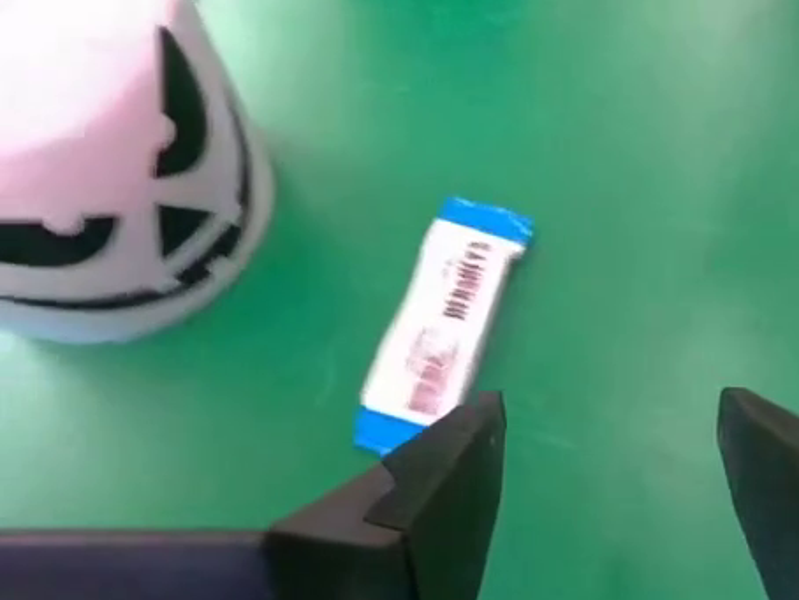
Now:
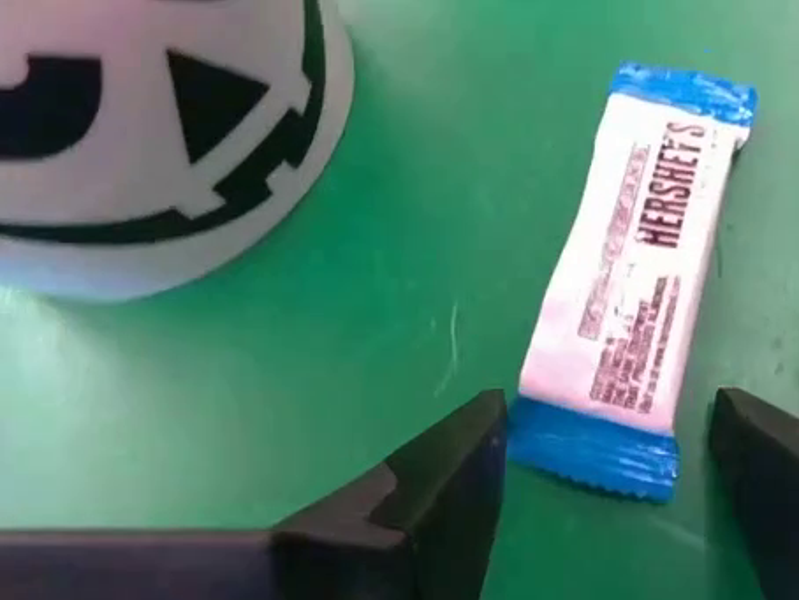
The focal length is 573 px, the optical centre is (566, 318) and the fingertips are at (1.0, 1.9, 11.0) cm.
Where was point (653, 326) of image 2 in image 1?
[448, 367]
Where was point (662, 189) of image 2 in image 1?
[461, 283]
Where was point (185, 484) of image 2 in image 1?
[131, 484]
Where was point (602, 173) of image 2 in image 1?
[425, 271]
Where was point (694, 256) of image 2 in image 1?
[478, 325]
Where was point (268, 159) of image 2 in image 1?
[209, 255]
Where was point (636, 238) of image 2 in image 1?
[443, 313]
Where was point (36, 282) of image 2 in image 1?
[33, 331]
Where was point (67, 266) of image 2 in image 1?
[61, 324]
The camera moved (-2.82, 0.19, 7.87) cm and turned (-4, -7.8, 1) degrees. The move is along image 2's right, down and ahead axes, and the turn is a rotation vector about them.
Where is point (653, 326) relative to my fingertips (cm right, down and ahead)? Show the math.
In image 1: (448, 367)
Lens distortion: small
Corrected for the turn = (448, 367) rotated by (4, 7.8, -1) degrees = (528, 328)
Parallax in x = 528 − 653 = -125 px
Pixels from centre = 528 − 566 = -38 px
Depth = (focal length × move right − pixels from centre × move ahead) / parallax = (573 × (-2.82) − (-38) × 7.87) / (-125) = (-1615.86 − (-299.06)) / (-125) = -1316.8 / (-125) = 10.5 cm
Right of the camera = (x − centre x) × depth / focal length = (653 − 566) × 10.5 / 573 = 1.6 cm
Down from the camera = (y − centre y) × depth / focal length = (326 − 318) × 10.5 / 573 = 0.1 cm
From the fingertips = (right, down, depth) − fingertips = (1.6, 0.1, 10.5) − (1.0, 1.9, 11.0) = (0.6, -1.8, -0.5) cm
Would closing now pinch that exact spot? maybe
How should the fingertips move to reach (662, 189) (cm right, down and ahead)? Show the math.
In image 1: (461, 283)
Lens distortion: small
Corrected for the turn = (461, 283) rotated by (4, 7.8, -1) degrees = (539, 245)
Parallax in x = 539 − 662 = -123 px
Pixels from centre = 539 − 566 = -27 px
Depth = (focal length × move right − pixels from centre × move ahead) / parallax = (573 × (-2.82) − (-27) × 7.87) / (-123) = (-1615.86 − (-212.49)) / (-123) = -1403.37 / (-123) = 11.4 cm
Right of the camera = (x − centre x) × depth / focal length = (662 − 566) × 11.4 / 573 = 1.9 cm
Down from the camera = (y − centre y) × depth / focal length = (189 − 318) × 11.4 / 573 = -2.6 cm
From the fingertips = (right, down, depth) − fingertips = (1.9, -2.6, 11.4) − (1.0, 1.9, 11.0) = (0.9, -4.5, 0.4) cm
Would closing now pinch that exact spot? no
